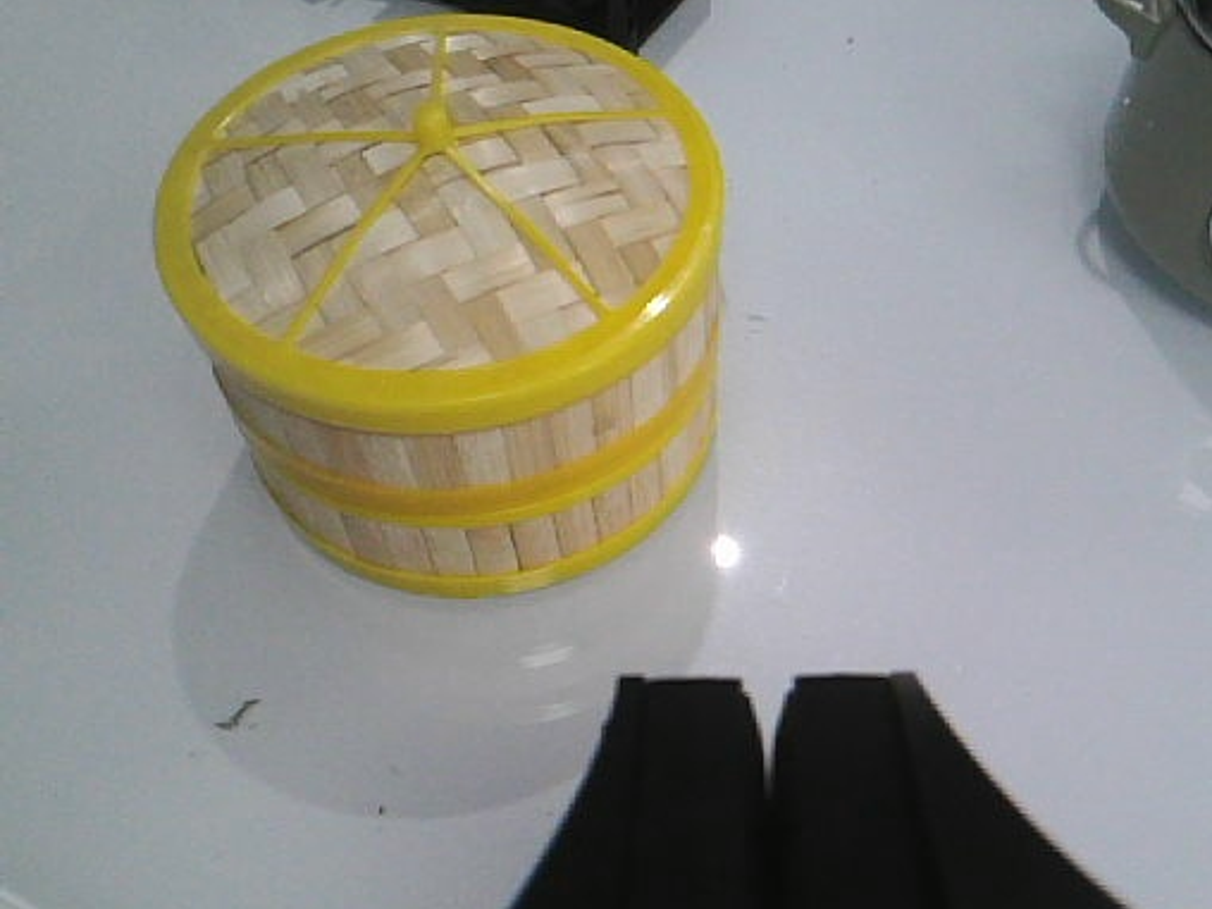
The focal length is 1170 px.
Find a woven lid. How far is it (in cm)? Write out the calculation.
Position in the image: (442, 223)
Opposite edges: (158, 223), (719, 223)
Size in pixels = 719 − 158 = 561 px
True size ≈ 21.3 cm
Depth = focal length × true size ÷ size in pixels = 1170 × 21.3 ÷ 561 = 44.4 cm
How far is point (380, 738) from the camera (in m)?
0.475
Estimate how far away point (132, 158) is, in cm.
67.8
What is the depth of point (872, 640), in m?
0.513
